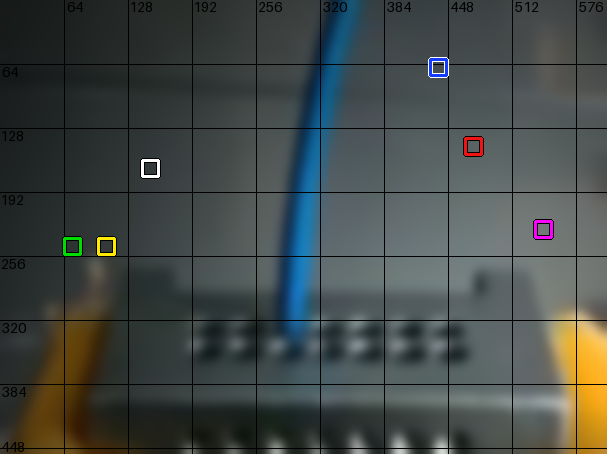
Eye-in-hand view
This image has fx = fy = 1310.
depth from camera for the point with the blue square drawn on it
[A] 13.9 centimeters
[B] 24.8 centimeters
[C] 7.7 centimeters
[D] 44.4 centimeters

B

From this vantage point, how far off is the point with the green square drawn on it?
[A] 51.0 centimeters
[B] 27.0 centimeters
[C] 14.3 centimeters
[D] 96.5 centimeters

B

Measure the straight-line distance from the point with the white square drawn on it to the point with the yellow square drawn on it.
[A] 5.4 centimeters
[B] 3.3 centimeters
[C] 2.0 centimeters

C

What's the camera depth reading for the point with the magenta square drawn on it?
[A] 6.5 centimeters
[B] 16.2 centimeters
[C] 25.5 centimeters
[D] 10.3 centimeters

C

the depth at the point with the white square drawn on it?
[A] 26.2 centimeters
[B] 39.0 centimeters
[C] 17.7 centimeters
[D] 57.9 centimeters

A

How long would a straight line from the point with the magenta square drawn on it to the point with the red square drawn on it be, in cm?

2.1 centimeters

